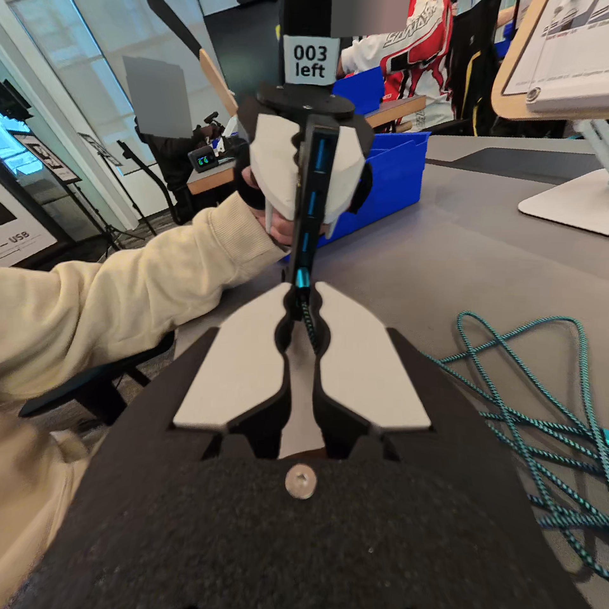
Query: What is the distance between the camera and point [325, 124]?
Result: 99 millimeters
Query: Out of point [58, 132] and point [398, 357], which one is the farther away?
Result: Point [58, 132]
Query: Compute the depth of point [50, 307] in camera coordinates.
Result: 294 millimeters
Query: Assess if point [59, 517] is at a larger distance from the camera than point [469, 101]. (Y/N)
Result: N
